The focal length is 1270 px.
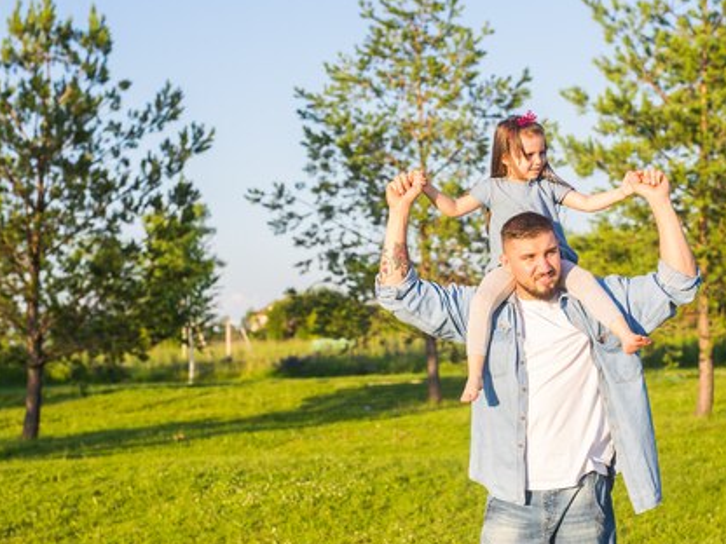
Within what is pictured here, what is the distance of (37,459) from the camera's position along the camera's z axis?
19.7 m

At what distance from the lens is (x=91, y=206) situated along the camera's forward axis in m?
22.3

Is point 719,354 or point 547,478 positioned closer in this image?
point 547,478

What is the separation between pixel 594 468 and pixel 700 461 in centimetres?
1166

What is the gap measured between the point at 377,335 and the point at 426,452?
9.49 metres

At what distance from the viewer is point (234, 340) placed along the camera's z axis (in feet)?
160

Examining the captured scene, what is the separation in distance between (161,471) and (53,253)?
24.0 feet

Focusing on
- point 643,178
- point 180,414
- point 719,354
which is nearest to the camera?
point 643,178

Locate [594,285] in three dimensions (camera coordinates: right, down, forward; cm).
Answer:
(89, 5, 488)

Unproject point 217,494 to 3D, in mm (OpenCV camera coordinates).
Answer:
(-1640, 2506, 14398)

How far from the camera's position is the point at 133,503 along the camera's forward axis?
14419mm

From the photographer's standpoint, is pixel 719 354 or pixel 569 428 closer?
pixel 569 428

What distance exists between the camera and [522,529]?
489 cm

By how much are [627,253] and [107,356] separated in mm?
9405

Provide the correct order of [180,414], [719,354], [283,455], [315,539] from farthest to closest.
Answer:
[719,354]
[180,414]
[283,455]
[315,539]

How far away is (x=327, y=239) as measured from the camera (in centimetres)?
2788

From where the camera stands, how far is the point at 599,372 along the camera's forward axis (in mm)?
4986

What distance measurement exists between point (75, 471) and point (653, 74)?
1099cm

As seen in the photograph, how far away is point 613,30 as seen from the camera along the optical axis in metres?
20.5

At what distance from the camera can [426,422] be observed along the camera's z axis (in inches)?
911

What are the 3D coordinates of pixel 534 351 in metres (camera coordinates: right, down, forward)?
(0.68, 0.31, 5.02)

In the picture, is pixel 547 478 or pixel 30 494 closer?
pixel 547 478

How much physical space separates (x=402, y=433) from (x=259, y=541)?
31.8 ft
